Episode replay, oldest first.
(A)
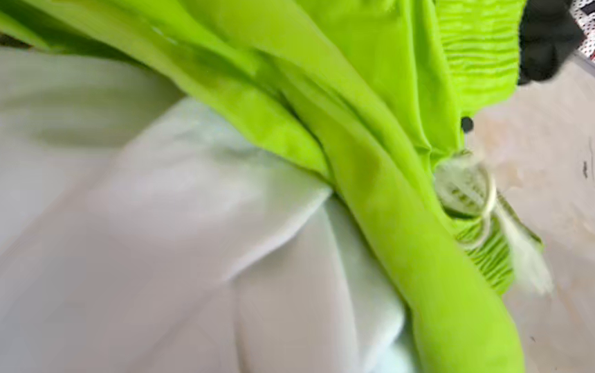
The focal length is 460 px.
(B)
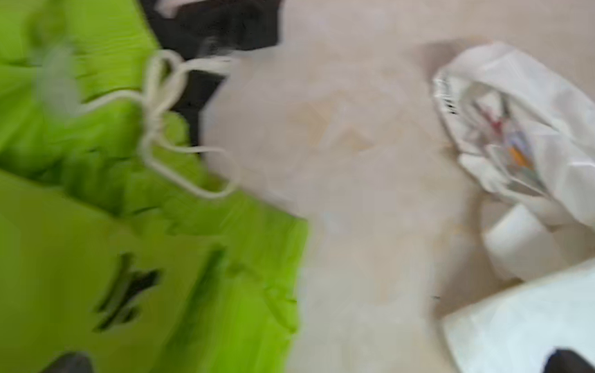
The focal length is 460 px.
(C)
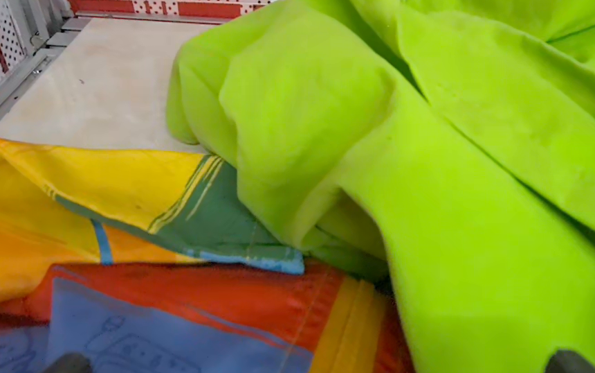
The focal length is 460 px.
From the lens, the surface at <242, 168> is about 0.171 metres away.
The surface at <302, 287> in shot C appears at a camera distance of 0.164 metres.
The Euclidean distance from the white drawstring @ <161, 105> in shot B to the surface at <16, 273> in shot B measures 0.123 metres.
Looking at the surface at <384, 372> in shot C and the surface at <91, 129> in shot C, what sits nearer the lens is the surface at <384, 372> in shot C.
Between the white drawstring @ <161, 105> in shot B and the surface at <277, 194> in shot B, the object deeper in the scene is the surface at <277, 194> in shot B.
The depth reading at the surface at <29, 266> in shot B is 0.220 metres.
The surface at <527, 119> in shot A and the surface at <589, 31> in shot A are 0.240 metres apart.
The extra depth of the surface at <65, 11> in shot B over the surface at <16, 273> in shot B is 0.086 metres.
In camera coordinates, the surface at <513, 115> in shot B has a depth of 0.404 metres.
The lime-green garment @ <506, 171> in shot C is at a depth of 0.153 metres.
